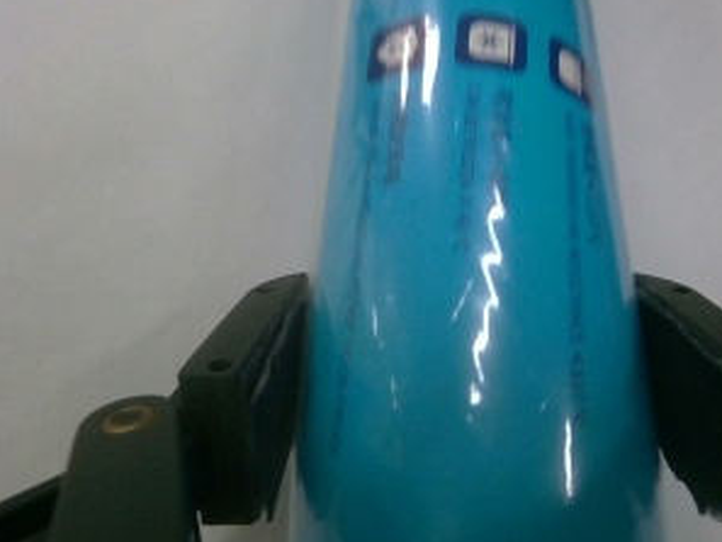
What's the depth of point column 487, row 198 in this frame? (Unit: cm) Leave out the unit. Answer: 7.0
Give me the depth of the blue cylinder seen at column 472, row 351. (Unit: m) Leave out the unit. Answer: 0.065
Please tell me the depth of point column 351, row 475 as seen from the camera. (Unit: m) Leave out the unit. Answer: 0.066
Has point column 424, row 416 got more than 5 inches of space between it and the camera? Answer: No.
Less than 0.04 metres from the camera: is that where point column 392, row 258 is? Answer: No.
